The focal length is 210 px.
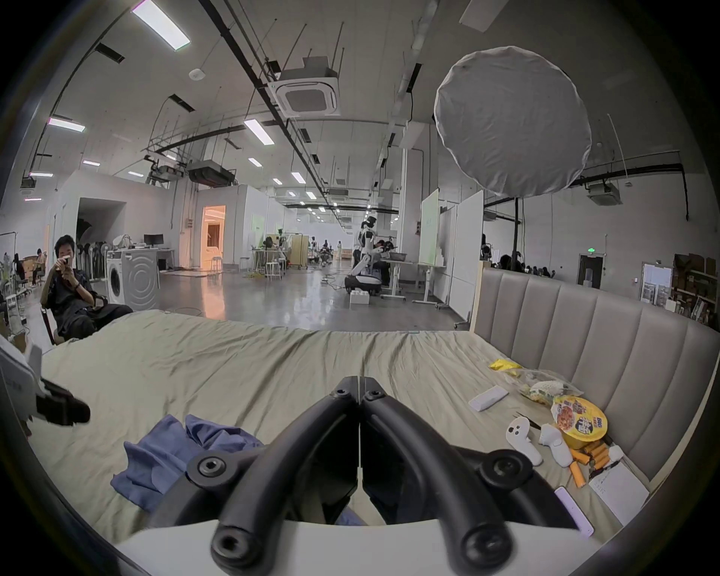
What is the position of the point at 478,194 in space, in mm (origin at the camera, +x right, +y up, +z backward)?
(1530, 1219, -2310)

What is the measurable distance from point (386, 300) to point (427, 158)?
4598mm

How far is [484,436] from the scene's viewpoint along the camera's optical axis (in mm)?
358

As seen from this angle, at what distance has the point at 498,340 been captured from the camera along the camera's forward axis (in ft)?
2.608

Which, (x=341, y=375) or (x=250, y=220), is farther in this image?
(x=250, y=220)

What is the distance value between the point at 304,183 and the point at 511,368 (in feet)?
26.392

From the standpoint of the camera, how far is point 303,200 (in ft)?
24.027

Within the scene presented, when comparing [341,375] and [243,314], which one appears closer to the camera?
[341,375]

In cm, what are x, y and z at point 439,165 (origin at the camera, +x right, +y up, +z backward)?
(259.4, 402.4, -591.3)

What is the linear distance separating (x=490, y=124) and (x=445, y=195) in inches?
246.21

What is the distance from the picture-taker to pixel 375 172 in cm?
681.5

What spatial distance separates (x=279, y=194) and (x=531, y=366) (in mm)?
8501

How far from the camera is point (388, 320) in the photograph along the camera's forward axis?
2803 millimetres

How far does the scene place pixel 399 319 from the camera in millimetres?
2901

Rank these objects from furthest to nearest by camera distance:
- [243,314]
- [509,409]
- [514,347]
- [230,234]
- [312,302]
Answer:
1. [230,234]
2. [312,302]
3. [243,314]
4. [514,347]
5. [509,409]

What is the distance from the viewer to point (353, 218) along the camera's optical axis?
23.249 ft

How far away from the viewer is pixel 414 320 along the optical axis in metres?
2.895

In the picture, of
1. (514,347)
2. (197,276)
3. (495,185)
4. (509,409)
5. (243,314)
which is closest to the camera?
(509,409)

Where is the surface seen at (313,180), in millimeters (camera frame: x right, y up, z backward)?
(-1749, 4027, -7167)

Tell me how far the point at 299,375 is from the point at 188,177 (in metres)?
8.338

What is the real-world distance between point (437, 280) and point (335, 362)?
3752mm

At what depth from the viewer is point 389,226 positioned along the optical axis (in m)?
6.997
